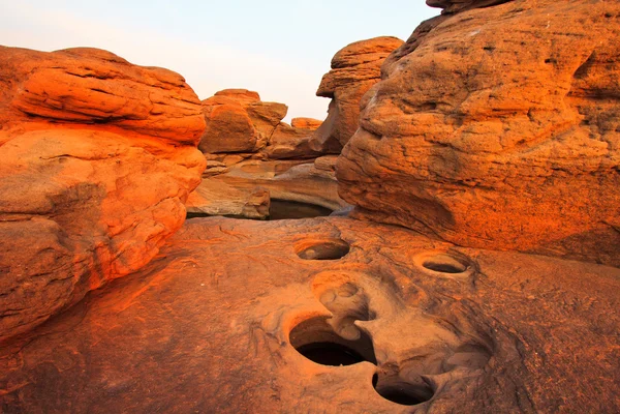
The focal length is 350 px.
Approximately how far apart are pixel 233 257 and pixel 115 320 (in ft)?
5.32

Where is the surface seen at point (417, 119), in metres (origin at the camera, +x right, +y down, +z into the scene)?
(1.44, -1.16, 4.72)

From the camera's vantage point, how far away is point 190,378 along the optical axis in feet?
8.54

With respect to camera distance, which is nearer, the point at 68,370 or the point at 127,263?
the point at 68,370

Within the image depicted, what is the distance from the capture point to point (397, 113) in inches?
197

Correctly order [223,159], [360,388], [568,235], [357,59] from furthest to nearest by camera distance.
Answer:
[223,159], [357,59], [568,235], [360,388]

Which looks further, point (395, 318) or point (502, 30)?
point (502, 30)

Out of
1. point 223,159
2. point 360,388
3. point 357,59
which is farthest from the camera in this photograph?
point 223,159

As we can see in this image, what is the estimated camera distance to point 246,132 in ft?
44.8

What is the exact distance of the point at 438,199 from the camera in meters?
4.71

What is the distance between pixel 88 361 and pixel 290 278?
2061 millimetres

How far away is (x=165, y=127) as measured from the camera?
4.75m

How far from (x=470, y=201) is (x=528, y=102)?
1.29m

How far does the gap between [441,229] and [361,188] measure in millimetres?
1500

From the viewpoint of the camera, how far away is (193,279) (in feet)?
13.1

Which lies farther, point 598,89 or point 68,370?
point 598,89

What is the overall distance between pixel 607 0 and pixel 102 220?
5759 millimetres

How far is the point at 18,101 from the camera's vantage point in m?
3.67

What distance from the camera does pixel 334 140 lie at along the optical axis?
11.8 meters

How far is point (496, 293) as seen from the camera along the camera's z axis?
139 inches

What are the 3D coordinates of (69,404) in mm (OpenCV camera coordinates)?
(-1604, 1314, 2365)

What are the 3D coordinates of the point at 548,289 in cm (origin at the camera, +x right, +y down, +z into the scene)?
(236, 81, 351)

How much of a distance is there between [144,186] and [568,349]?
4282mm
